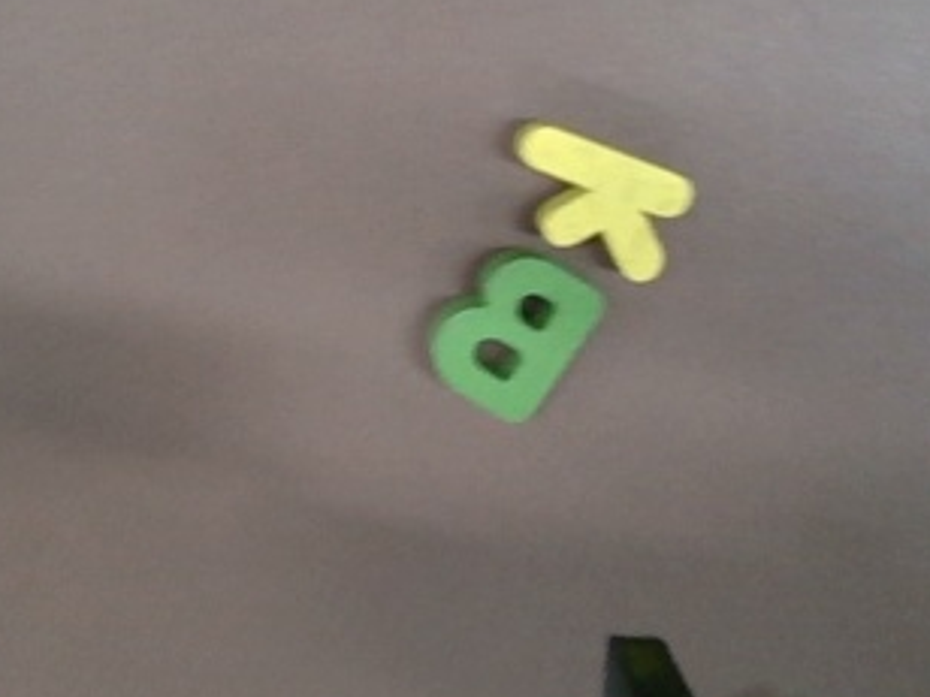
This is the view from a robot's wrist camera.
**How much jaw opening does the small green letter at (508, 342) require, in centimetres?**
Just about 2.4 centimetres.

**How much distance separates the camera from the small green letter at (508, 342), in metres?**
I'd say 0.225 metres.

